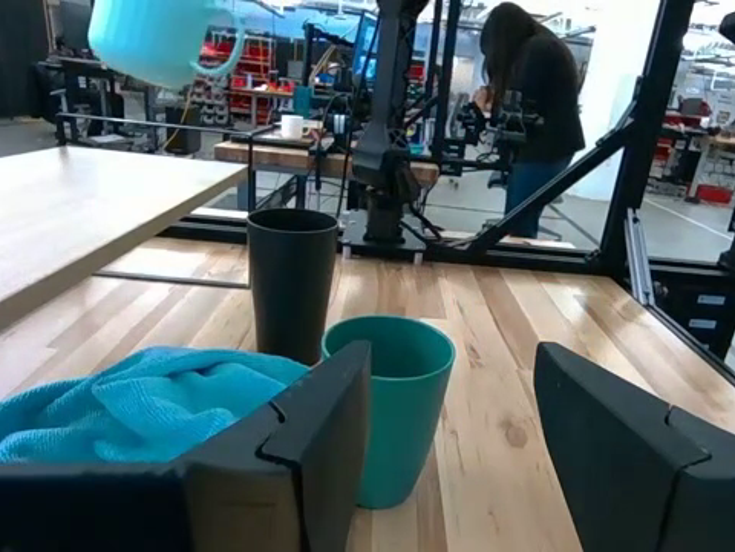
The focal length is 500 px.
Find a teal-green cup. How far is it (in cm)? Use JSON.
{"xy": [389, 402], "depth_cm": 26.7}
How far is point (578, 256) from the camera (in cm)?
82.2
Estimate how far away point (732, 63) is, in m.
4.547
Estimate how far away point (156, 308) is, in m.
0.518
